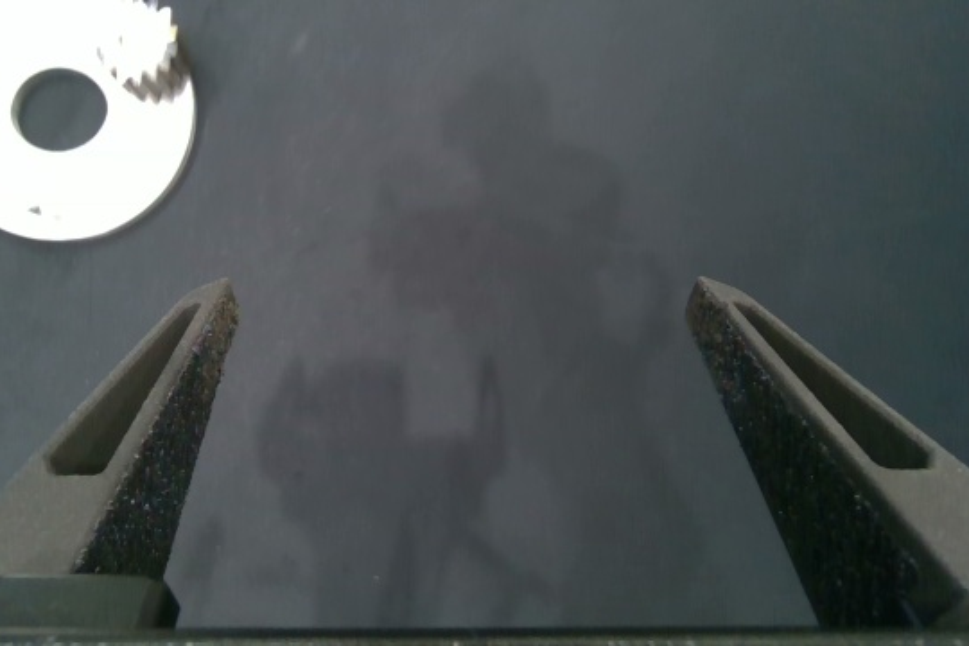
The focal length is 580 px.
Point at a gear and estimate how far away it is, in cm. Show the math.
Location: (139, 52)
Opposite edges: (103, 60), (176, 40)
Span in the image = sqrt((176 - 103)^2 + (60 - 40)^2) = 76 px
Physical span ≈ 3.9 cm
Depth = focal length * physical span / span in the image = 580 * 3.9 / 76 = 29.8 cm
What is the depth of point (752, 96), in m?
0.342
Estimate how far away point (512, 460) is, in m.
0.321
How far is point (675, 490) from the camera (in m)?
0.327
